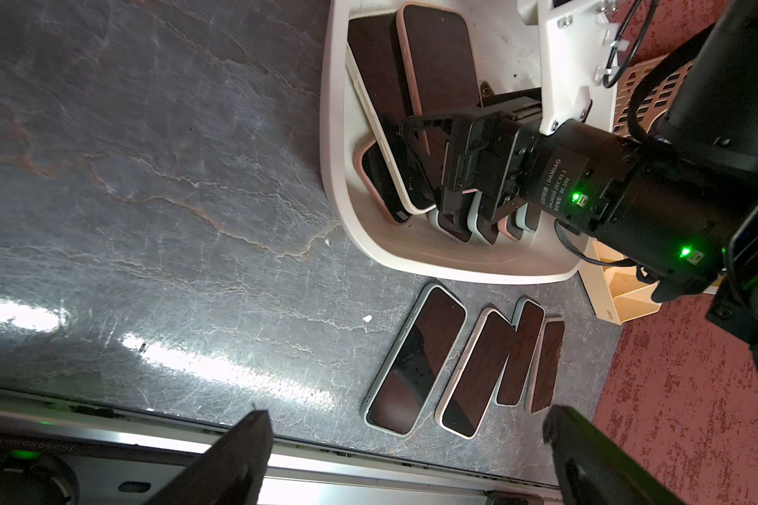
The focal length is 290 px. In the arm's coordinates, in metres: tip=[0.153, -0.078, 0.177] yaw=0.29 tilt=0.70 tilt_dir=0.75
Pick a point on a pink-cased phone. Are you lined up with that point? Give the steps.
Pink-cased phone: at (442, 71)
Where the gripper would land if lowered straight down: (280, 294)
Offset right in the image ≈ 0.140 m
Offset up in the image ≈ 0.171 m
Image right, in the arm's axes = (cos(yaw), sin(yaw)) = (cos(0.29), sin(0.29)) = (0.958, 0.286)
Image up, in the arm's axes = (-sin(yaw), cos(yaw)) = (-0.286, 0.958)
Move = offset right × image right + offset up × image up = 0.140 × (0.958, 0.286) + 0.171 × (-0.286, 0.958) = (0.085, 0.204) m
Target = tip + move = (0.153, -0.078) + (0.085, 0.204) = (0.238, 0.126) m
Length of the move = √(0.085² + 0.204²) = 0.221 m
Lined up (within 0.02 m)? 0.221 ≥ 0.02, so no
